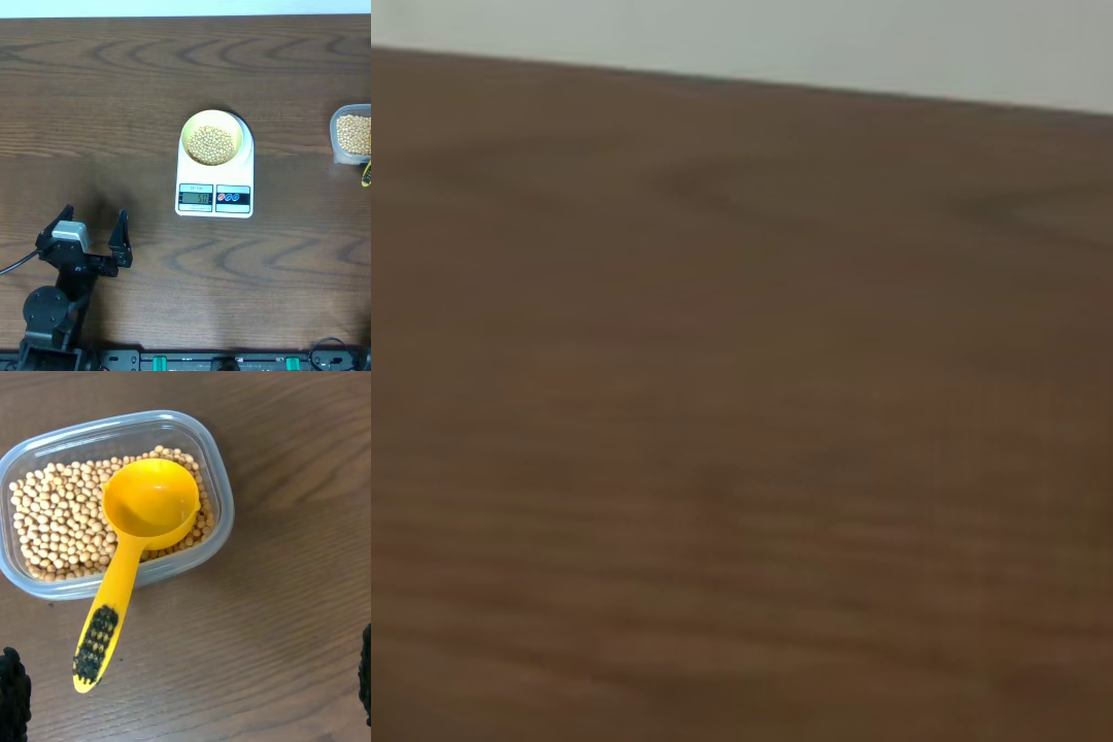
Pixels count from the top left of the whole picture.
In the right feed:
What distance is the spot at (768, 476) from the camera at, in centimeters?
38.6 cm
Estimate the distance that separates the spot at (768, 476) and the spot at (751, 260). Use centimeters.
11.4 cm
Estimate how far from the lens the spot at (1084, 318) is. Use centimeters.
47.2 cm
How far is the spot at (754, 673) from where the picture was taken, in centimeters?
32.6 cm
What is the distance between the camera and the spot at (751, 260), in centimeters?
47.9 cm
What's the depth to the spot at (456, 20), in centimeters?
59.3 cm
